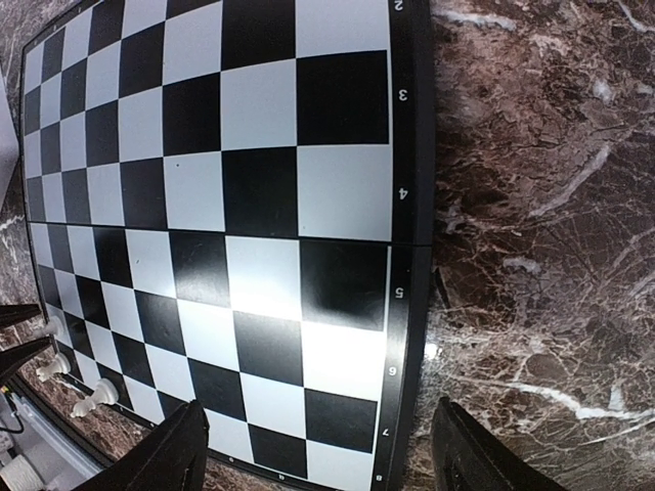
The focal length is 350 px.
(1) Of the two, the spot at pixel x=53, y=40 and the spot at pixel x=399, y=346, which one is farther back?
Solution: The spot at pixel x=53, y=40 sits farther back.
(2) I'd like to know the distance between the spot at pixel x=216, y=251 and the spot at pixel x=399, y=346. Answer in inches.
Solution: I get 3.2 in.
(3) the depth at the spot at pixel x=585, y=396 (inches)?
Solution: 4.4 in or so.
